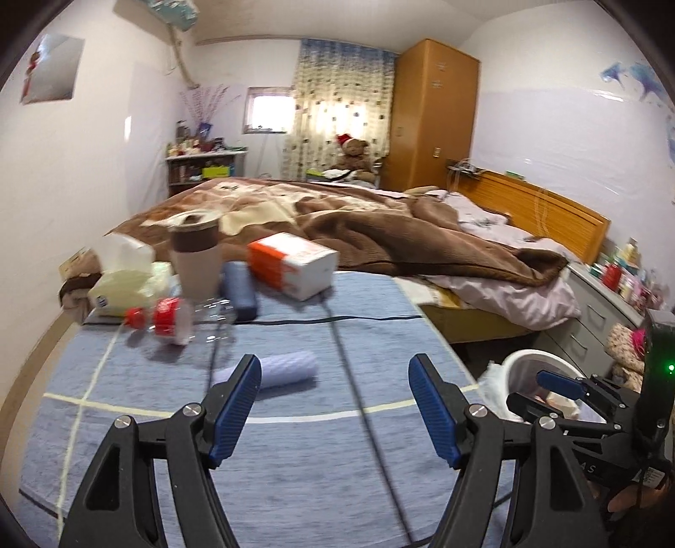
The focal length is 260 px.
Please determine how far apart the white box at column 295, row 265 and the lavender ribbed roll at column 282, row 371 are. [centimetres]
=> It comes to 17.4 cm.
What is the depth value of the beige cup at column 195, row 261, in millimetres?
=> About 330 mm from the camera.
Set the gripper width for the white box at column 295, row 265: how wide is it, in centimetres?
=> 10.1 cm
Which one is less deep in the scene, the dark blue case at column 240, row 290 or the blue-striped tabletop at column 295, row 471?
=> The blue-striped tabletop is the nearer one.
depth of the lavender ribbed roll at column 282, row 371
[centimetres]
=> Looks like 25.4 cm.
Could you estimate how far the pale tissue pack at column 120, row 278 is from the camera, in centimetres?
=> 29.7 cm or so.
